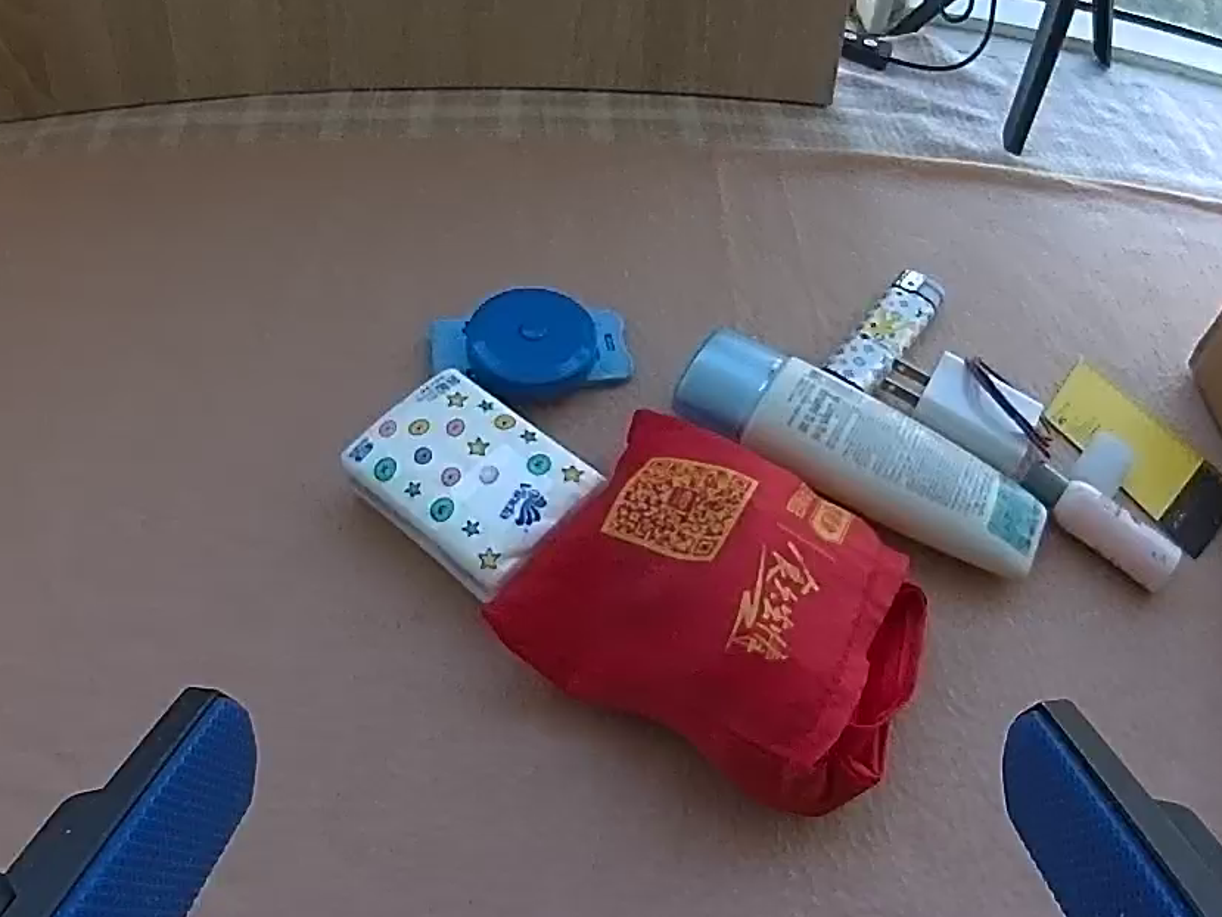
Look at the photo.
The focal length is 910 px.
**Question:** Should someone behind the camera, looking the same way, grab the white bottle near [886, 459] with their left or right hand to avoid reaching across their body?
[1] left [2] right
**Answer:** 2

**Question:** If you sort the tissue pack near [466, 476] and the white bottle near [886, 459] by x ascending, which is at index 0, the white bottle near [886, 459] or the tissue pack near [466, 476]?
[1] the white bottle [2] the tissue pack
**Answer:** 2

